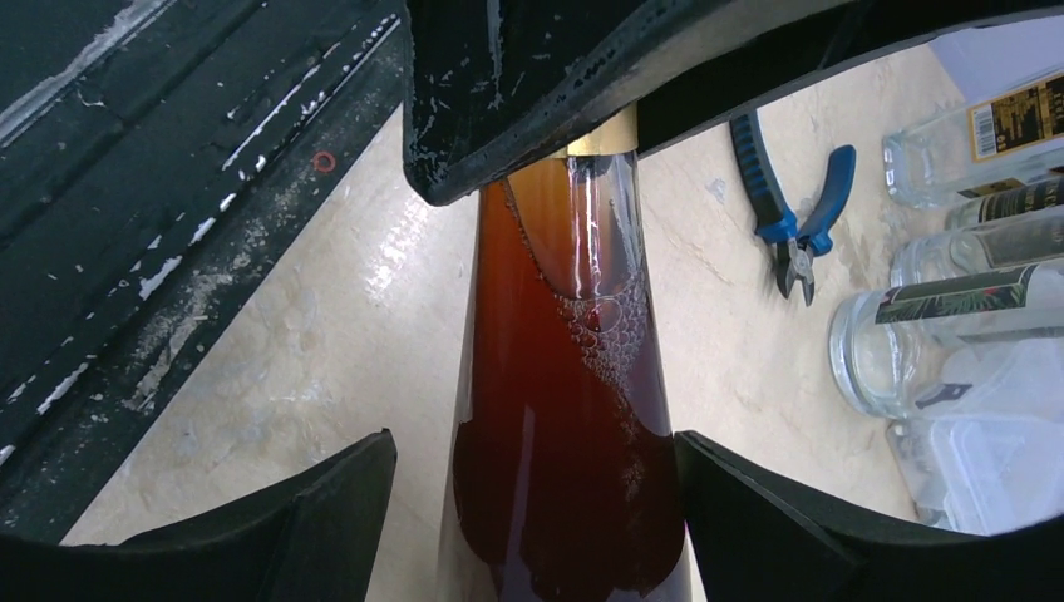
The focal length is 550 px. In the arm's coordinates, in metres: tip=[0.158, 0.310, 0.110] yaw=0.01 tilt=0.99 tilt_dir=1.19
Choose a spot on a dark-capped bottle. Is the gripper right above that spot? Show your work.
Dark-capped bottle: pixel (563, 514)
Spot straight below the gripper: (533, 441)
Offset right in the image ≈ -0.015 m, after correcting for the viewing angle (in raw pixels, the point is right of the landing spot)
Offset up in the image ≈ -0.010 m
Image right, in the arm's axes = (cos(yaw), sin(yaw)) = (cos(0.01), sin(0.01)) = (1.000, 0.010)
Image up, in the arm's axes = (-sin(yaw), cos(yaw)) = (-0.010, 1.000)
Move = offset right · image right + offset up · image up = -0.015 · (1.000, 0.010) + (-0.010) · (-0.010, 1.000) = (-0.015, -0.010) m
Goal = tip + move = (0.158, 0.310) + (-0.015, -0.010) = (0.143, 0.300) m
Length of the move = √((-0.015)² + (-0.010)²) = 0.018 m
Lined up (within 0.02 m)? 0.018 < 0.02, so yes
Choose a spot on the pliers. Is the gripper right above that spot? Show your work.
Pliers: pixel (803, 243)
Spot straight below the gripper: (533, 441)
Offset right in the image ≈ 0.261 m
Offset up in the image ≈ 0.111 m
Image right, in the arm's axes = (cos(yaw), sin(yaw)) = (cos(0.01), sin(0.01)) = (1.000, 0.010)
Image up, in the arm's axes = (-sin(yaw), cos(yaw)) = (-0.010, 1.000)
Move = offset right · image right + offset up · image up = 0.261 · (1.000, 0.010) + 0.111 · (-0.010, 1.000) = (0.260, 0.114) m
Goal = tip + move = (0.158, 0.310) + (0.260, 0.114) = (0.418, 0.424) m
Length of the move = √(0.260² + 0.114²) = 0.284 m
Lined up (within 0.02 m)? 0.284 ≥ 0.02, so no
